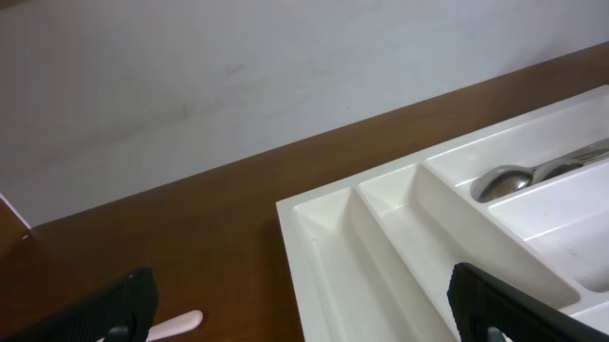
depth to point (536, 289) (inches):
8.9
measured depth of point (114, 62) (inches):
20.2
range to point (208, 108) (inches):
22.3
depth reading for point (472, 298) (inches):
3.3
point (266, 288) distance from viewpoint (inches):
12.7
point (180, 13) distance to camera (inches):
19.6
